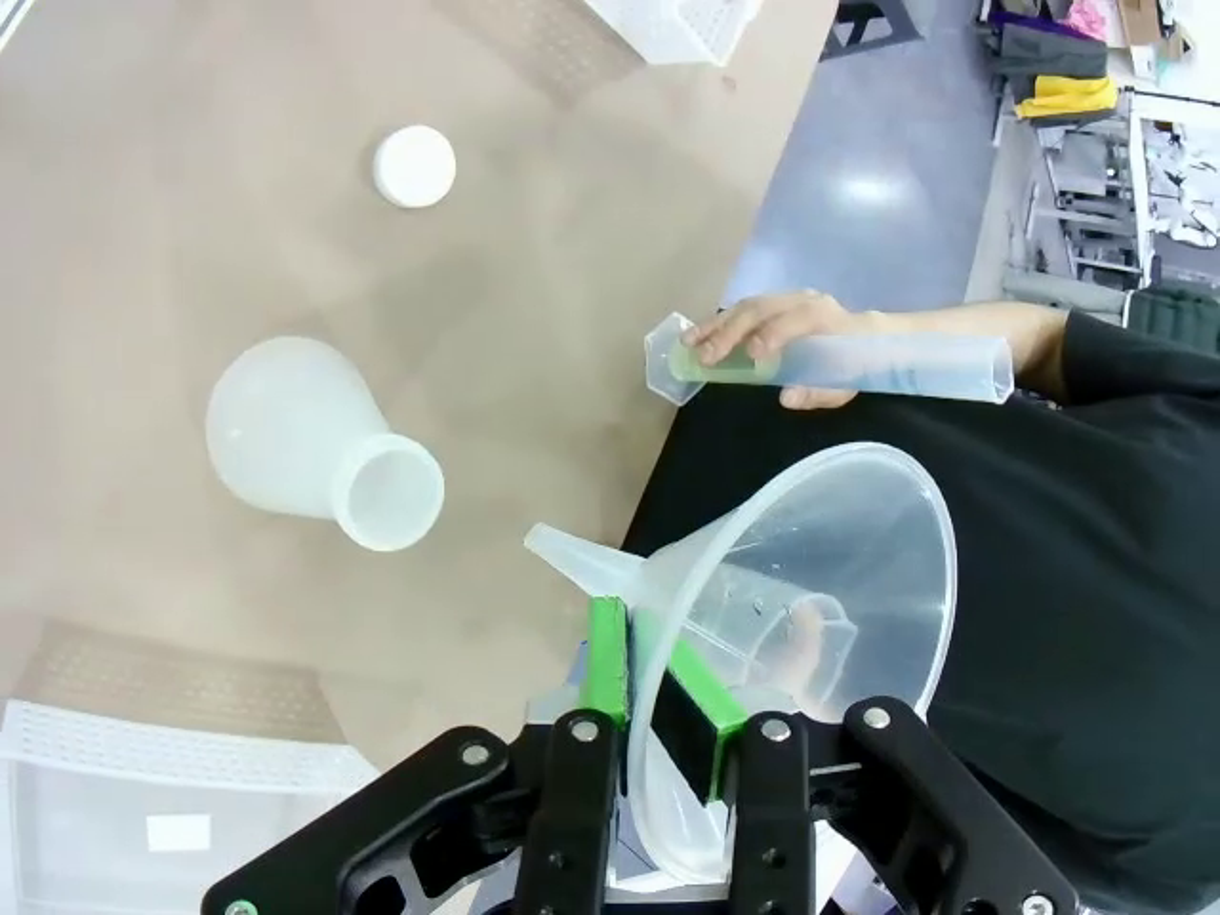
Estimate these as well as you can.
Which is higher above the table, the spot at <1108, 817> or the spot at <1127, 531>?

the spot at <1108, 817>

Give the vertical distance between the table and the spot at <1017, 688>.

349mm

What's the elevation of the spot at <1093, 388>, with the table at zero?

326mm

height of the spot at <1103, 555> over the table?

377mm

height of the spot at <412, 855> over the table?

349mm

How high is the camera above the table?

415mm

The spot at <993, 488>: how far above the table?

282mm

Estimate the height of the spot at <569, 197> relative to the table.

0mm

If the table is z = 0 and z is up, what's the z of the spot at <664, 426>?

0mm

